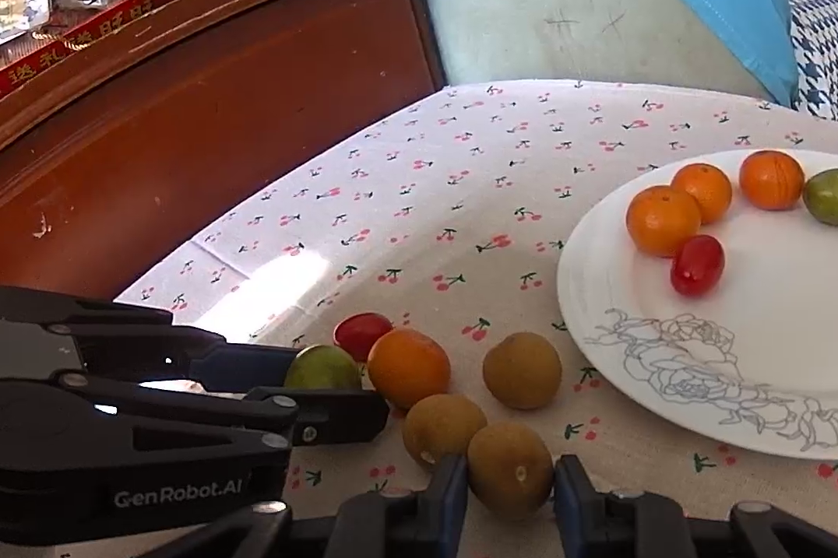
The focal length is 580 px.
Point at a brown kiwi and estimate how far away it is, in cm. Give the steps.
Location: (521, 367)
Edges: (501, 342), (548, 404)
Apparent size = √((548 - 501)² + (404 - 342)²) = 78 px
Real size ≈ 2.7 cm
Depth = focal length · real size / apparent size = 580 · 2.7 / 78 = 20.1 cm
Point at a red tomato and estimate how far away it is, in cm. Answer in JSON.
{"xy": [698, 262], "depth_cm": 21.9}
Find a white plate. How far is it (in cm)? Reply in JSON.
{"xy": [819, 346], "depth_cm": 19.1}
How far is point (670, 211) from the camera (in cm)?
23.7
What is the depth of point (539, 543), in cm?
16.5
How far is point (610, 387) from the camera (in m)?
0.21
